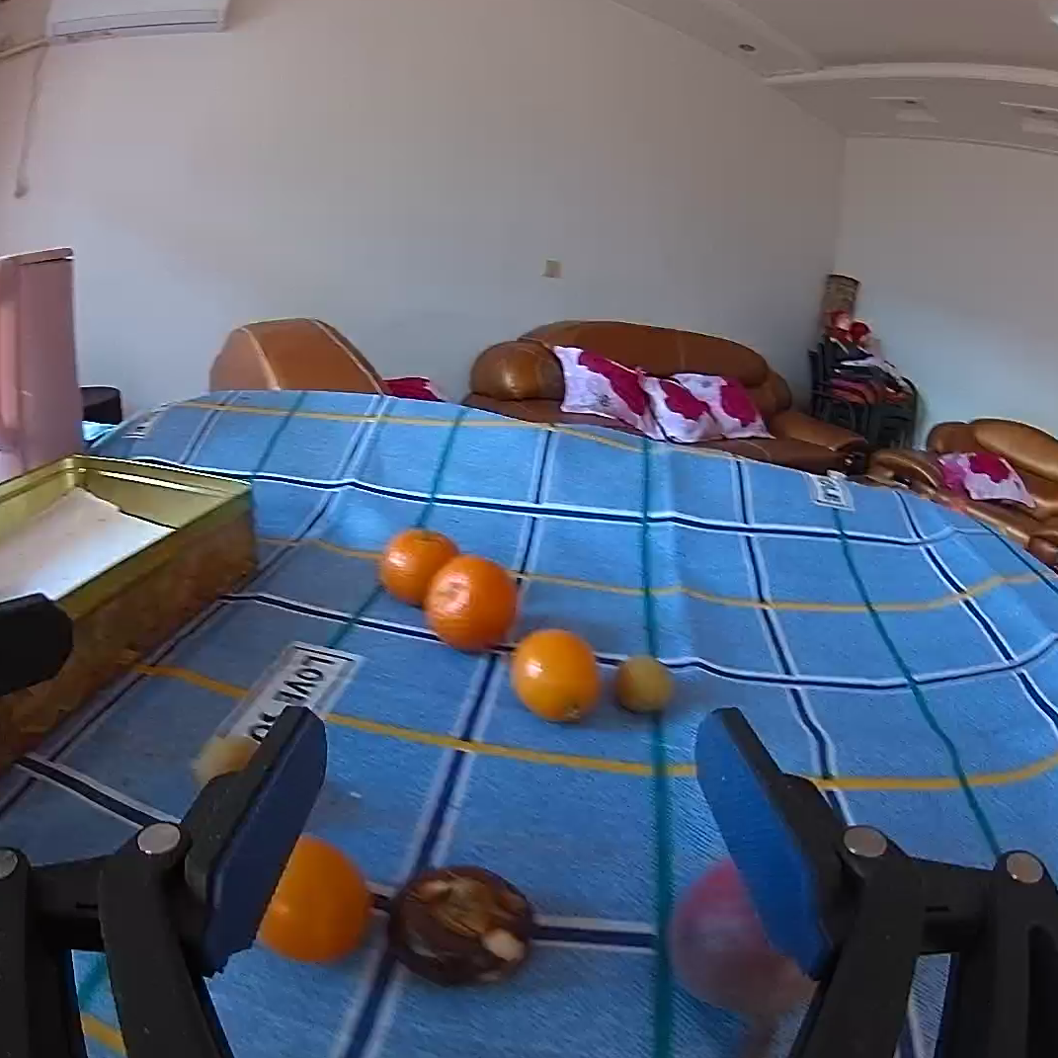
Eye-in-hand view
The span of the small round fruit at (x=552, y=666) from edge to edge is 1.4 inches.
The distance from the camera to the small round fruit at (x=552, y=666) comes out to 9.7 inches.
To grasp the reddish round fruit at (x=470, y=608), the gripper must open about 1.7 inches.
